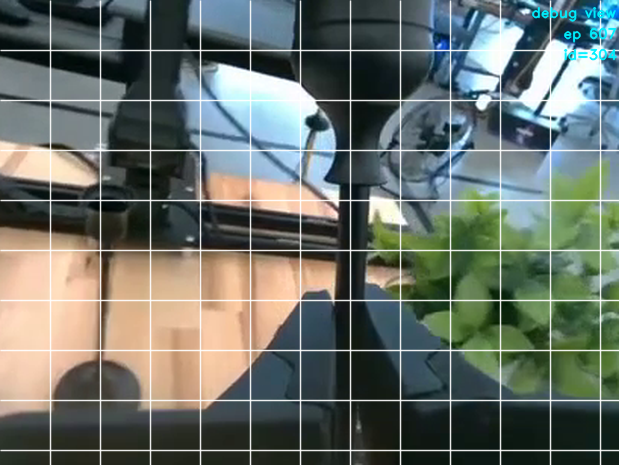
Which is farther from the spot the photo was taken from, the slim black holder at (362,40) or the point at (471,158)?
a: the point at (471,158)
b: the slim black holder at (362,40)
a: the point at (471,158)
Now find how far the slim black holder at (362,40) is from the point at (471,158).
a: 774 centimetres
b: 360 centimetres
b: 360 centimetres
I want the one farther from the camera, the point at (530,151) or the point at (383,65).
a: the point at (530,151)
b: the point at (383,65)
a: the point at (530,151)
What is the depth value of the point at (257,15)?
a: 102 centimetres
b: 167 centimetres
a: 102 centimetres
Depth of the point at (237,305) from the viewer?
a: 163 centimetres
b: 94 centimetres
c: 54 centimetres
c: 54 centimetres
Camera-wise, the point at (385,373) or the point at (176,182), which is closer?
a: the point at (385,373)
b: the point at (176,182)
a: the point at (385,373)
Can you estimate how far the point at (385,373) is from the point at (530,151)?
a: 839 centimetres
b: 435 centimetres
b: 435 centimetres
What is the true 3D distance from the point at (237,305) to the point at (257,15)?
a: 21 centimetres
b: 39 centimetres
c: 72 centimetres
c: 72 centimetres
